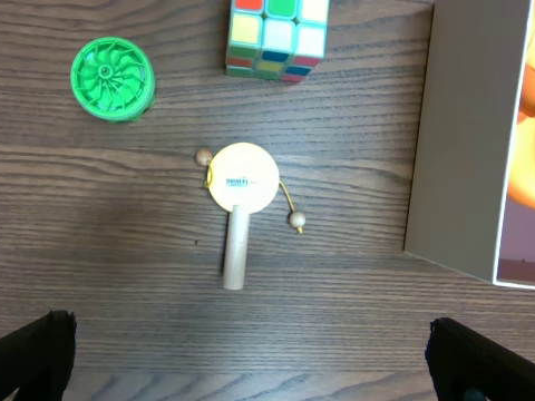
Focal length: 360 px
If the image is turned a quarter turn clockwise, does the green toy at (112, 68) end up higher or lower than the multicoloured plastic puzzle cube at (278, 27)?
Answer: higher
Turned a quarter turn clockwise, would the green toy sit above the multicoloured plastic puzzle cube at (278, 27) in the picture?
Answer: yes
